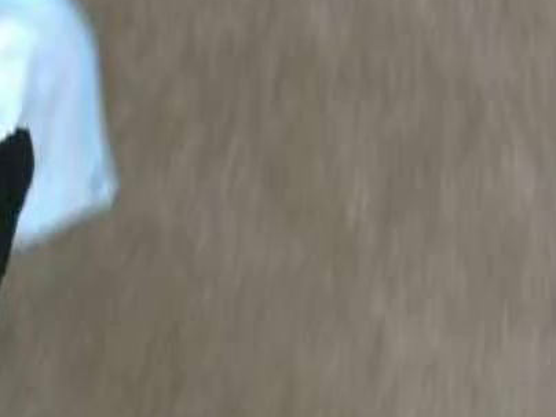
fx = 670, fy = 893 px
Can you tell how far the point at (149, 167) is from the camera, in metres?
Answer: It's 0.392 metres away.
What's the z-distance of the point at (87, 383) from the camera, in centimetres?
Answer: 36.5 centimetres, roughly.
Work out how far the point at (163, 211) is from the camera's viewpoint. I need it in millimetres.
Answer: Approximately 394 millimetres.
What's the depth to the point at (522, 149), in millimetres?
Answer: Around 542 millimetres.
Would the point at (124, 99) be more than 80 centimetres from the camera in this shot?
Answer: No.
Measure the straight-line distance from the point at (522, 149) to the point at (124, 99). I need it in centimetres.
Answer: Approximately 32.6 centimetres.
